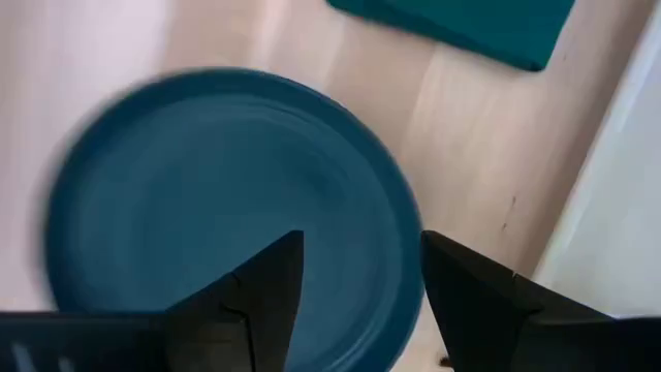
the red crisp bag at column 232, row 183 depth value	not found
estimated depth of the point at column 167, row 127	7 inches
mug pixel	not in frame
